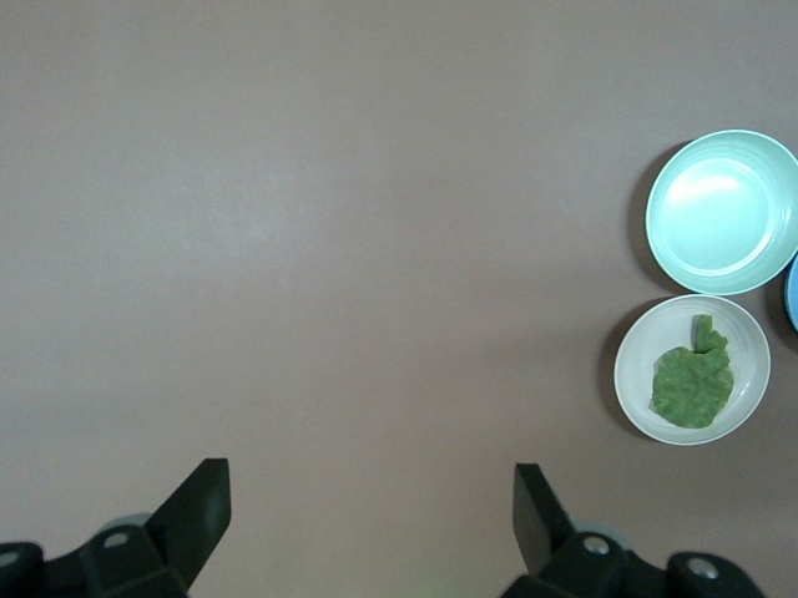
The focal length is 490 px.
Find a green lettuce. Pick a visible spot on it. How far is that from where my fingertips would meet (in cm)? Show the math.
Where the fingertips would meet: at (372, 486), depth ≈ 16.4 cm
Green lettuce: at (693, 380), depth ≈ 62.4 cm
Forward = object depth − fingertip depth = 62.4 − 16.4 = 46.0 cm
Right of the fingertips ≈ 38.9 cm
Down from the fingertips ≈ 3.7 cm
Distance = √(forward² + right² + down²) = √(46.0² + 38.9² + 3.7²) = 60.4 cm
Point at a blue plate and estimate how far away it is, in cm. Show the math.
Position in the image: (721, 214)
Edge pixels: (721, 131), (721, 294)
Span in the image = 294 − 131 = 163 px
Actual span ≈ 19.7 cm
Depth = focal length × actual span ÷ span in the image = 490 × 19.7 ÷ 163 = 59.2 cm
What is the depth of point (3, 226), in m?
0.611
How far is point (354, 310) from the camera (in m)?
0.625
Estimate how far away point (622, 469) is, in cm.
65.3
